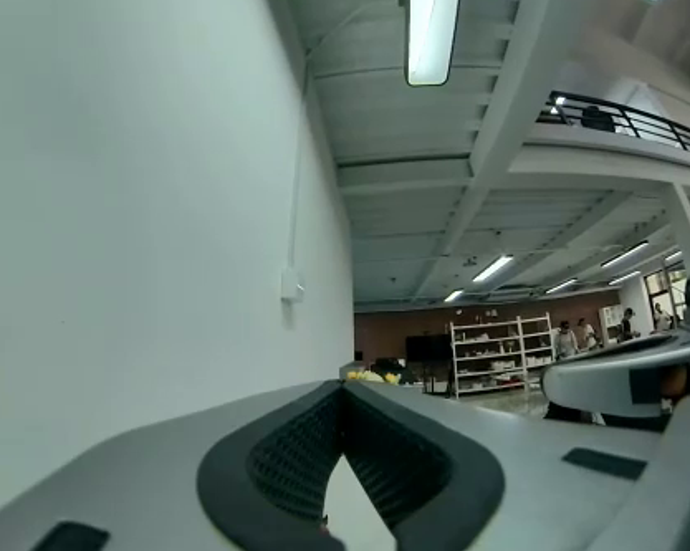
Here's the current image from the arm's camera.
Prompt: Estimate the camera's range to the surface at column 366, row 201. Use centimetres. Just the number.
Response: 253

Prompt: Out of the surface at column 513, row 133 and the surface at column 467, row 210, which is closer in?
Response: surface at column 513, row 133

Prompt: Camera-to-surface at column 297, row 263 range? Use centimetres. Just the number.
Response: 82

Prompt: Which has the larger depth value, the surface at column 315, row 229 or the surface at column 545, row 172?
Response: surface at column 545, row 172

Prompt: At what distance from the camera does the surface at column 505, row 308 appear? Use centimetres. Just the number.
Response: 486

